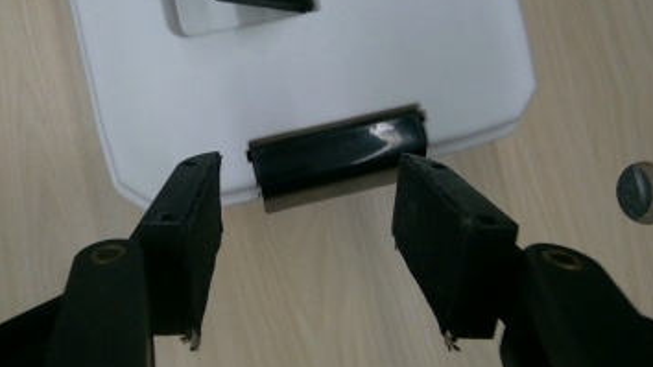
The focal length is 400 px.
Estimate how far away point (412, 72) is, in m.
0.159
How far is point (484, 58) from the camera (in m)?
0.162
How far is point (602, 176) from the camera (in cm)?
31.5
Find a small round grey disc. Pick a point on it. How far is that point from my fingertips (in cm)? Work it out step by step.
Where the fingertips would meet: at (300, 176), depth ≈ 11.2 cm
Small round grey disc: at (639, 192), depth ≈ 31.8 cm
Ahead = object depth − fingertip depth = 31.8 − 11.2 = 20.6 cm
Right of the fingertips ≈ 28.7 cm
Down from the fingertips ≈ 2.5 cm
Distance = √(ahead² + right² + down²) = √(20.6² + 28.7² + 2.5²) = 35.4 cm
